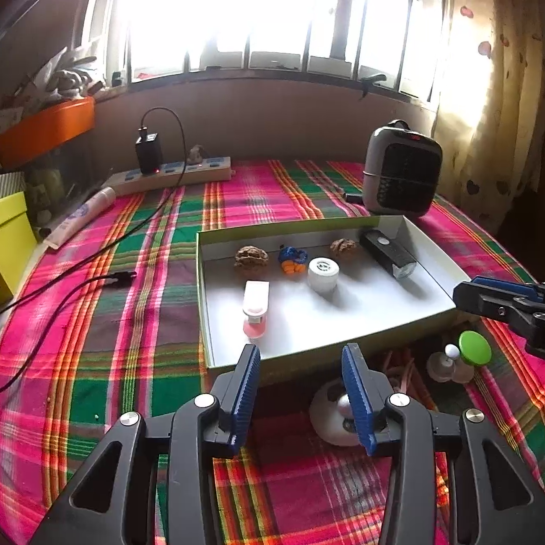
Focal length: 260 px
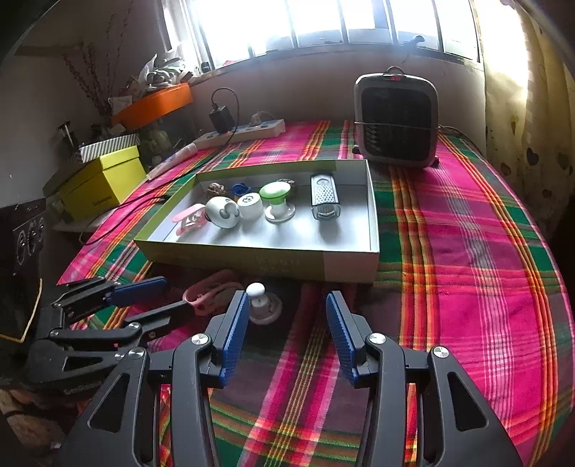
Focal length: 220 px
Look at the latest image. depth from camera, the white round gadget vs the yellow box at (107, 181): closer
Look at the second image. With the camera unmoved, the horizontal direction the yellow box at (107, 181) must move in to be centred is right.
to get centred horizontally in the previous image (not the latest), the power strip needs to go right.
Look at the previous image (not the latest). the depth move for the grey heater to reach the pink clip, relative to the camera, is closer
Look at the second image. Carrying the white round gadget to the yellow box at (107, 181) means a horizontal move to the left in the frame.
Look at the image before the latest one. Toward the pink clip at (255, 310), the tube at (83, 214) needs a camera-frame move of 0.30 m right, 0.12 m down and 0.10 m back.
